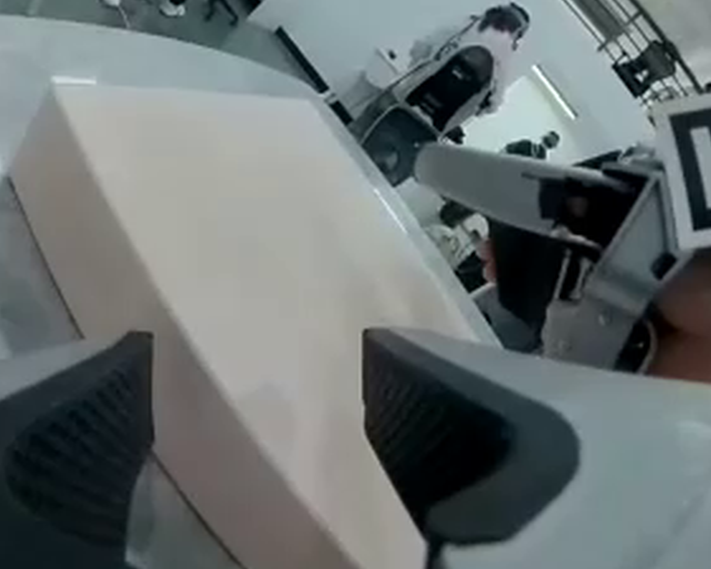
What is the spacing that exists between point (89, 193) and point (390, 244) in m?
0.215

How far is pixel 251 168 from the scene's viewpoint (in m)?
0.175

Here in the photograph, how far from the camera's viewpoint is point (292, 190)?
199 millimetres

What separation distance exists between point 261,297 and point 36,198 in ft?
0.313

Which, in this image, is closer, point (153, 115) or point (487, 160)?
point (153, 115)

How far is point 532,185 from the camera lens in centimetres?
17.1

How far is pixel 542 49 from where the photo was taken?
2968 mm

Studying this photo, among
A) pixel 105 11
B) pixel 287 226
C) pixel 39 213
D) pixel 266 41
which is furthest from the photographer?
pixel 266 41

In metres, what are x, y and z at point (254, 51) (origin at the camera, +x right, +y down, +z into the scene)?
(-0.751, -1.811, 2.536)

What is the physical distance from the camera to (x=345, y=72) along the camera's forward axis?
3327 mm

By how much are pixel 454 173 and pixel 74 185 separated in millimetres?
171

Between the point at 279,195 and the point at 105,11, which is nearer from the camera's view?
the point at 279,195

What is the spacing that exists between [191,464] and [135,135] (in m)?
0.122

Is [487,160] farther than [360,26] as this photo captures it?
No

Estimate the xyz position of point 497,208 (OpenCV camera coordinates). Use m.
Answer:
(0.069, -0.033, 0.185)

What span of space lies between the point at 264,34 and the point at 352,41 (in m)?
0.883

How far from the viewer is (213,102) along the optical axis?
0.567 ft

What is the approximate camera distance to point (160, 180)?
120 mm

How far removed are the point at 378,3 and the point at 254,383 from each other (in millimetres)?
3861

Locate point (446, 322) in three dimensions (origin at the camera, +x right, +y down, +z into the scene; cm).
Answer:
(6.6, 2.9, 29.7)

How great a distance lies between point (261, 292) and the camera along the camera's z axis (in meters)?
0.142

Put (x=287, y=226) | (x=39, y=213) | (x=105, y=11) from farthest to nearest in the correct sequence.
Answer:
(x=105, y=11) > (x=287, y=226) > (x=39, y=213)

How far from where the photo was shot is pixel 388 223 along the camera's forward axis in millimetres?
304
